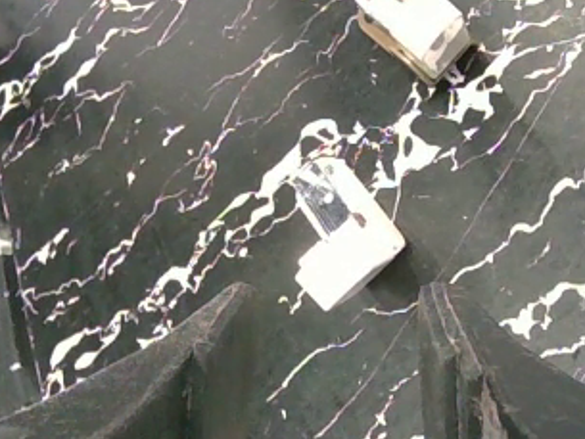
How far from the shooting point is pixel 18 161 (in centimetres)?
49.3

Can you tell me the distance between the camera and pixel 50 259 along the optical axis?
1.463 feet

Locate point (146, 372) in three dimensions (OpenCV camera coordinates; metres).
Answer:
(-0.018, 0.019, 0.098)

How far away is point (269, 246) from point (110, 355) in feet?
0.353

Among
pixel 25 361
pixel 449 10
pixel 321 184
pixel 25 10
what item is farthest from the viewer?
pixel 25 10

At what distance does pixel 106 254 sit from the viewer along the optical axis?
419 mm

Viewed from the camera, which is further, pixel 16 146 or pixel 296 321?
pixel 16 146

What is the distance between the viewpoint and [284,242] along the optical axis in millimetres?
348

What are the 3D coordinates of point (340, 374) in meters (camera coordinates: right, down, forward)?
(0.020, 0.064, 0.311)

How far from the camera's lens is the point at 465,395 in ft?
0.343

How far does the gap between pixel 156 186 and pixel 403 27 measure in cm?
19.6

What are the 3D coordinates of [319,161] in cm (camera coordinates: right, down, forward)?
(1.3, -2.6, 33.9)

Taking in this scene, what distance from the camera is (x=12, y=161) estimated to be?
0.497 metres

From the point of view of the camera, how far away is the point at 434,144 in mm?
315

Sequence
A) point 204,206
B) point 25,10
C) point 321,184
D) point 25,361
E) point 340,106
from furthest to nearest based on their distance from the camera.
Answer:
point 25,10
point 25,361
point 204,206
point 340,106
point 321,184

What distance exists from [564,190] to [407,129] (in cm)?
7.8

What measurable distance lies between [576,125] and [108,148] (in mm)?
269

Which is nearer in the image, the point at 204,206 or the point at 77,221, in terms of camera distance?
the point at 204,206

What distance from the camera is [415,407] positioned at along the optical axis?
28.8 cm

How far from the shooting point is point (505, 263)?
28.2cm

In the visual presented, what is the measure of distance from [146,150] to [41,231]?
0.287 ft

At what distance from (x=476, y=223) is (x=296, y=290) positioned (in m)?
0.088
